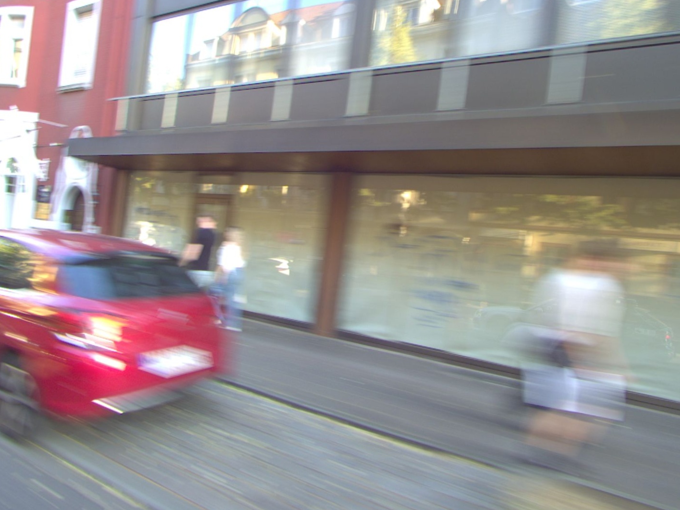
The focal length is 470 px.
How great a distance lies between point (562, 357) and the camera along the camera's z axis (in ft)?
11.2

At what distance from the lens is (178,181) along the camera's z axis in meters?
10.3

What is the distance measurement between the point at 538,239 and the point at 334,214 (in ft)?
10.7

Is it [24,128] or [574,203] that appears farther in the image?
[24,128]

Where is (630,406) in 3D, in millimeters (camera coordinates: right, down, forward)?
(3555, 1789, 5797)

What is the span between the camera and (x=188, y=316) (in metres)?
3.82

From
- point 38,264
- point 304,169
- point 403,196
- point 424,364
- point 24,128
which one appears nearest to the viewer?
point 38,264

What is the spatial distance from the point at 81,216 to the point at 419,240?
31.1 feet

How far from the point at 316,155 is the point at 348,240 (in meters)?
1.57

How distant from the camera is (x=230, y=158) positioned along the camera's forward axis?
8.08 m

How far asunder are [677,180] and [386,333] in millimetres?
4297

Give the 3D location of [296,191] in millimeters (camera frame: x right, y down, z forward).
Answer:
(-797, -1108, 8671)

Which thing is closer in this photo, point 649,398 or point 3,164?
point 649,398

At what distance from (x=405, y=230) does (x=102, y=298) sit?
16.7ft

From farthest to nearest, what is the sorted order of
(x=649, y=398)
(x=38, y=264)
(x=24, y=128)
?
1. (x=24, y=128)
2. (x=649, y=398)
3. (x=38, y=264)

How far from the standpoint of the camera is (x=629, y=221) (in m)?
6.05

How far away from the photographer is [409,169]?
725cm

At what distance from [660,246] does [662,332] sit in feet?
3.27

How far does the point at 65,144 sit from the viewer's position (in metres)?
10.1

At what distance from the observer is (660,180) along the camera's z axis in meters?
5.95

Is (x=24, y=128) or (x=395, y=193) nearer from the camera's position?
(x=395, y=193)

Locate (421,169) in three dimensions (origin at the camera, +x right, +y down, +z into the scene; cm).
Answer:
(123, -124, 721)

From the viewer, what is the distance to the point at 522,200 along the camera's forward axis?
6.71m
